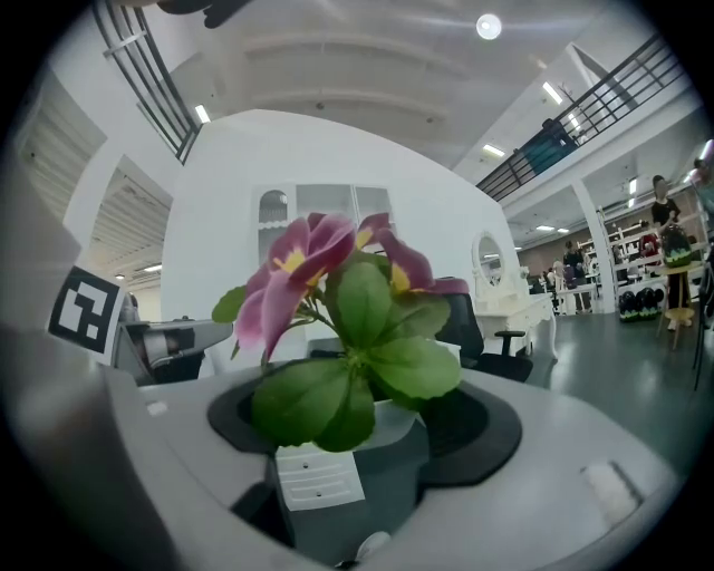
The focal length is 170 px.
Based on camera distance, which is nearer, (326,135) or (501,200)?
(326,135)

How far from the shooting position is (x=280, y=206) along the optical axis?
3.198 feet

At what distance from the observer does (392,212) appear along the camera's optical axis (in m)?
1.214

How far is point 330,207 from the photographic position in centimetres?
121.3

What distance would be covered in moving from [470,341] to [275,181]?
1909mm

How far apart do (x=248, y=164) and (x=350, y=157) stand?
2.983 ft

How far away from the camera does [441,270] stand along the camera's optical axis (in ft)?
4.639

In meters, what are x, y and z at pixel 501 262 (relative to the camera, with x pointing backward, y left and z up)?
(-1.620, -1.665, 0.238)

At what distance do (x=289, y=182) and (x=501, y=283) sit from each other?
226.8 centimetres

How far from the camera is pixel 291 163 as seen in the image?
108.8 cm

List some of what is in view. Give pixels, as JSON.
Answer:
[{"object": "vanity mirror", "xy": [489, 258]}]

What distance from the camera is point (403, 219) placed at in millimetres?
1424

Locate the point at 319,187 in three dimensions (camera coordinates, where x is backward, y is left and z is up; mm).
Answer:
(-1098, 282, 682)

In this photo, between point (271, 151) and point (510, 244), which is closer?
point (271, 151)

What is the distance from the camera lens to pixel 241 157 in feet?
3.211

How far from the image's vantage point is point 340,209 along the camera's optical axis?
4.028 ft

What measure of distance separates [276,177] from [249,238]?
506mm

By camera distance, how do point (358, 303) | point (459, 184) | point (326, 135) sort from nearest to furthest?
point (358, 303), point (326, 135), point (459, 184)
